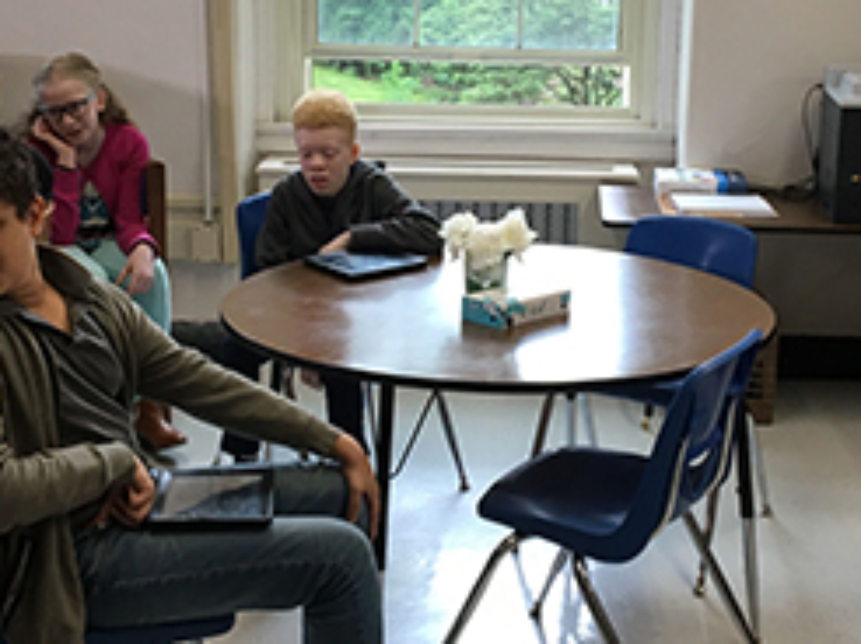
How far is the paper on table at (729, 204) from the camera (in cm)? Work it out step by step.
Endpoints: (672, 205), (773, 207)
Actual size ≈ 30.7 cm
Size in the image = sqrt((773 - 672)^2 + (207 - 205)^2) = 101 px
Focal length ≈ 1440 px
Distance = focal length * actual size / size in the image = 1440 * 30.7 / 101 = 437.7 cm
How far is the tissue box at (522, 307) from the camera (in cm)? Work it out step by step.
Endpoints: (461, 311), (569, 309)
Actual size ≈ 21.7 cm
Size in the image = sqrt((569 - 461)^2 + (311 - 309)^2) = 108 px
Distance = focal length * actual size / size in the image = 1440 * 21.7 / 108 = 289.3 cm
